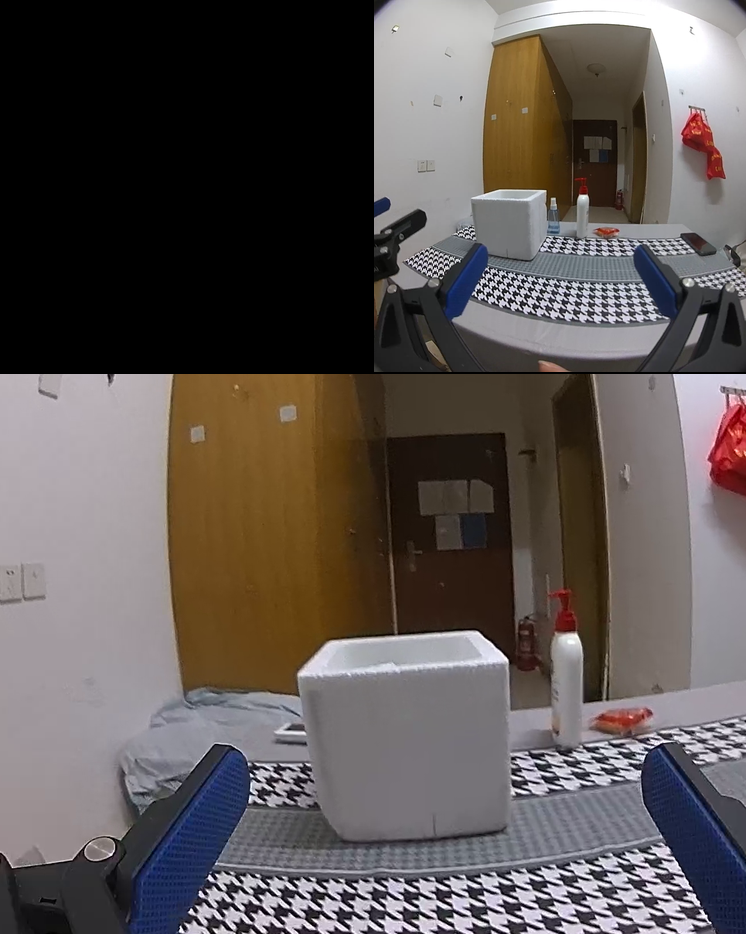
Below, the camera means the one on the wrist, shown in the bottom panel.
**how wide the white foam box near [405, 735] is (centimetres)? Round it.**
About 17 cm, judging by the image.

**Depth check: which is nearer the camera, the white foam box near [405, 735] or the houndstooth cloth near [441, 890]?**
The houndstooth cloth.

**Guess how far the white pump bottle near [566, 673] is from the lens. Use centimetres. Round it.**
It's 56 cm away.

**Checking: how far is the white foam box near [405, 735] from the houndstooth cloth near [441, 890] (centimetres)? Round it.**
Best guess: 13 cm.

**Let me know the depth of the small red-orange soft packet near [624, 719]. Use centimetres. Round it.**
Roughly 59 cm from the viewpoint.

